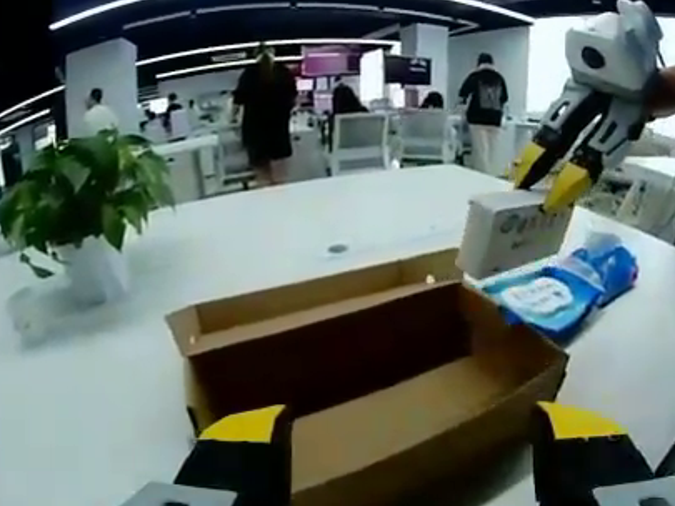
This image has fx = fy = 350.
the spot at (245, 17) vs the spot at (325, 360) closest - The spot at (325, 360)
distance from camera to the spot at (235, 248) - 71.5 cm
distance from the spot at (235, 248) to the spot at (325, 360) - 44.9 cm
